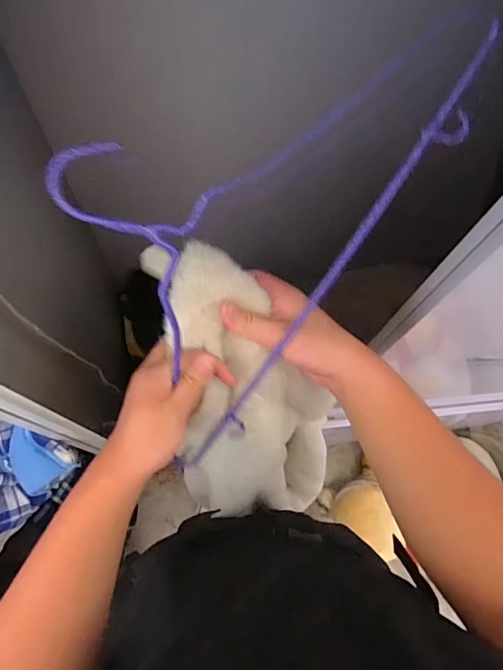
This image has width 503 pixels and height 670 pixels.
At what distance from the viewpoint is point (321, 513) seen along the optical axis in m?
1.395

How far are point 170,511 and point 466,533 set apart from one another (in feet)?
3.702

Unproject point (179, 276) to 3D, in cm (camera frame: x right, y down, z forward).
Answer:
(-6.8, -5.5, 41.1)

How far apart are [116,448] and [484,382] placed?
1.281 m

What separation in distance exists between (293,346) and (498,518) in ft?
0.707

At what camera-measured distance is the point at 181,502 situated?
1.353 meters

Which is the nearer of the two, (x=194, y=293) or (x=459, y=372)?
(x=194, y=293)

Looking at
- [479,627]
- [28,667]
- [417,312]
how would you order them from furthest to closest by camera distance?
[417,312]
[479,627]
[28,667]

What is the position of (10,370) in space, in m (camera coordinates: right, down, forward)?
(-0.323, 0.047, 0.578)

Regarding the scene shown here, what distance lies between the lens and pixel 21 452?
0.719 m

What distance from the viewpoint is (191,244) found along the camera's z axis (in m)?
0.418

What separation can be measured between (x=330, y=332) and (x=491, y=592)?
0.799ft

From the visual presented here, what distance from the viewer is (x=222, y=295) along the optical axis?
40.8 centimetres

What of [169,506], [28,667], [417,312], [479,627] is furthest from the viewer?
[169,506]

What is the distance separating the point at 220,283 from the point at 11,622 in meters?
0.323

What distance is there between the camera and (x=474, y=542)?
0.360m

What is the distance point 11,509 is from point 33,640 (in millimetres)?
535

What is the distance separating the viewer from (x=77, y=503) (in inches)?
14.82

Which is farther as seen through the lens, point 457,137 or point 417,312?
point 417,312

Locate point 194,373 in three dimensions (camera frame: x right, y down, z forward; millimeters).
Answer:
(-53, 35, 402)

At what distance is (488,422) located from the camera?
4.708 feet

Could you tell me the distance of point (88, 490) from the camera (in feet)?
1.244

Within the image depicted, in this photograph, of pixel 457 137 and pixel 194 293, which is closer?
pixel 457 137
